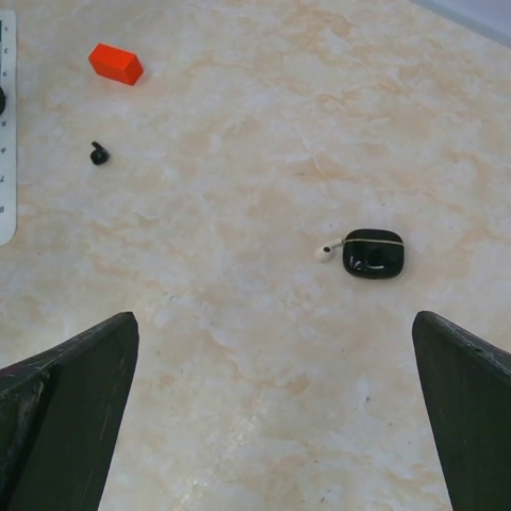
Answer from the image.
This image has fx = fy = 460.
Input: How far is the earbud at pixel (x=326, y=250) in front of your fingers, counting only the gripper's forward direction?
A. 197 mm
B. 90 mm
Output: A
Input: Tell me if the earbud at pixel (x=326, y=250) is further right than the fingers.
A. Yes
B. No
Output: A
